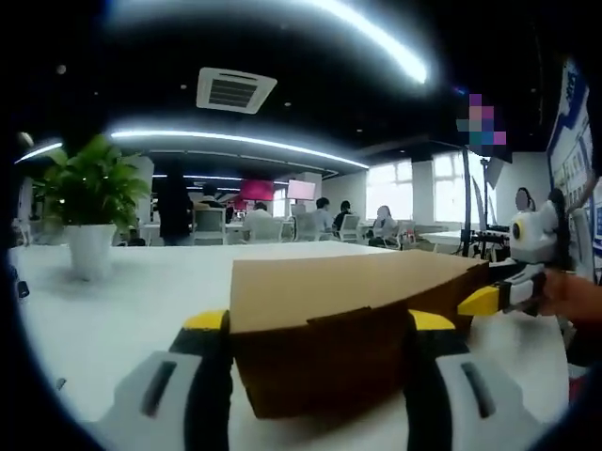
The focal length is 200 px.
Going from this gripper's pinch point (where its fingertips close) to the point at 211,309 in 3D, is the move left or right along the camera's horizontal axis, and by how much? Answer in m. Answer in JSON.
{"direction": "left", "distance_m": 0.163}

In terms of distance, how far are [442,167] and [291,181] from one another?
12.190 ft

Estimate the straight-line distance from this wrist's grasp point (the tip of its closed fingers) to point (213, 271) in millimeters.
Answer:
451

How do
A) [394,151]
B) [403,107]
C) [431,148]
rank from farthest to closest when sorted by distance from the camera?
[394,151]
[431,148]
[403,107]

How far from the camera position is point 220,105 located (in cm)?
217.0

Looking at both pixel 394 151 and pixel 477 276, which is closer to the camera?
pixel 477 276

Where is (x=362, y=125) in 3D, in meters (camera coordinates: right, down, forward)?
(0.914, -2.001, 3.385)

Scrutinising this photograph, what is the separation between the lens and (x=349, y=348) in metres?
0.103

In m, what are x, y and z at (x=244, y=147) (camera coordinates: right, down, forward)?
(-1.653, -1.918, 4.150)

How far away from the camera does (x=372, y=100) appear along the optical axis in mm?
2517

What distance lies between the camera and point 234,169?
5.036m

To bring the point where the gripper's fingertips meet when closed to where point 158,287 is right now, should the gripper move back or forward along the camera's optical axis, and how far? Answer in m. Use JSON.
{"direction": "forward", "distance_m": 0.184}

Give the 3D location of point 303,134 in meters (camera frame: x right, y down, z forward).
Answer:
(-0.239, -1.927, 3.733)

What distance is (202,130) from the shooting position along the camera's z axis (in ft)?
9.540

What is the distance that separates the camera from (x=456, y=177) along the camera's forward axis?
3.825 meters

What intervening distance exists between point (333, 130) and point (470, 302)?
13.181ft

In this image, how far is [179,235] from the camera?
1835 mm

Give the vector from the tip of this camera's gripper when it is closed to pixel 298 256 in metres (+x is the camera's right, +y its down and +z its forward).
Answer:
(-0.060, 0.052, 0.635)

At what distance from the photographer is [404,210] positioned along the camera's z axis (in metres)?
4.915

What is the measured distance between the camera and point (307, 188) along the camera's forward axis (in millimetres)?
3850

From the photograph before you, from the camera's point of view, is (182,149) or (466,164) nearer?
(466,164)

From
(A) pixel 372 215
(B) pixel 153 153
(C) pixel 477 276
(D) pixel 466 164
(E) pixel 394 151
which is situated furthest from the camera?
(A) pixel 372 215

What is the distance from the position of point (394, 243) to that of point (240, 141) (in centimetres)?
400.0

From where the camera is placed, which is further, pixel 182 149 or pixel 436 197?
pixel 436 197

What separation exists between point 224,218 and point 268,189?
137.3 cm

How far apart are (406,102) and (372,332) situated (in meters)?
3.450

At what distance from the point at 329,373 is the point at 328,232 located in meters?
3.369
